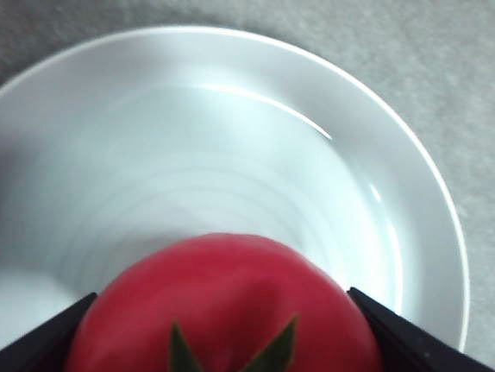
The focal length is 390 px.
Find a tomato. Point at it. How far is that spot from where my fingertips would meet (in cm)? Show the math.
Where the fingertips would meet: pixel (228, 301), depth ≈ 12.3 cm
Tomato: pixel (231, 289), depth ≈ 8.1 cm
Forward = object depth - fingertip depth = 8.1 - 12.3 = -4.2 cm
Right of the fingertips ≈ 0.0 cm
Down from the fingertips ≈ -1.3 cm
Total distance = sqrt(forward^2 + right^2 + down^2) = sqrt((-4.2)^2 + 0.0^2 + (-1.3)^2) = 4.4 cm
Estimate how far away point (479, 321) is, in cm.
15.8
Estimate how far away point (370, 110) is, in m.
0.124
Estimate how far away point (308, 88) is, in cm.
12.6
